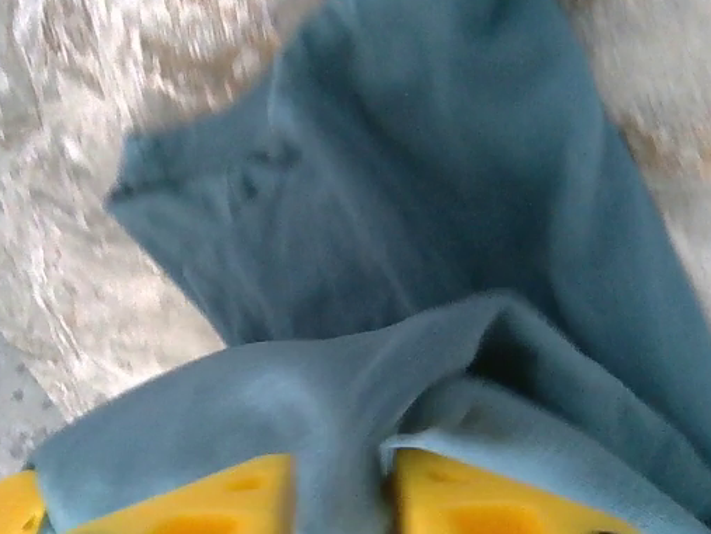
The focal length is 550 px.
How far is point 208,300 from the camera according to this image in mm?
272

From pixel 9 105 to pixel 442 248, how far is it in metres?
0.300

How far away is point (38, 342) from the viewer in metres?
0.521

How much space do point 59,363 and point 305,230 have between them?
1.347 ft

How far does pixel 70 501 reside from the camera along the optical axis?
195 millimetres

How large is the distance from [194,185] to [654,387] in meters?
0.194

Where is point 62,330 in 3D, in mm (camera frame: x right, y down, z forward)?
(-255, 55, 465)

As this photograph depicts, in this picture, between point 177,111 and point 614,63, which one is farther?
point 177,111

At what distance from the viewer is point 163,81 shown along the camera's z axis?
241 millimetres

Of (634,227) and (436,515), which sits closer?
(436,515)

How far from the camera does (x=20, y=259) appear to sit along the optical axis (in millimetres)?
443

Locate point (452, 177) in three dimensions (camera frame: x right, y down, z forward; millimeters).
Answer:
(30, -28, 170)

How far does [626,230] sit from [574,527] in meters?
0.105

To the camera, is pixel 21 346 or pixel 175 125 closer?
pixel 175 125

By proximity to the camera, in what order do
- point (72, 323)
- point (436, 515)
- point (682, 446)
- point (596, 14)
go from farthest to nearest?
point (72, 323), point (682, 446), point (596, 14), point (436, 515)

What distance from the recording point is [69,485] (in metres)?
0.196

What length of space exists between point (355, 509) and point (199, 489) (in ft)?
0.073

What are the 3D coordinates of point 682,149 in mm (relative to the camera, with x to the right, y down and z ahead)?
(84, -30, 143)

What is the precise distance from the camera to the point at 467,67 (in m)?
0.153

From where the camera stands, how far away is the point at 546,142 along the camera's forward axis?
0.495 ft

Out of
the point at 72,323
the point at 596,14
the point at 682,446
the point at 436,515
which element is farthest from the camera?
the point at 72,323

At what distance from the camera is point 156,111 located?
0.253m

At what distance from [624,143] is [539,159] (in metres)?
0.022
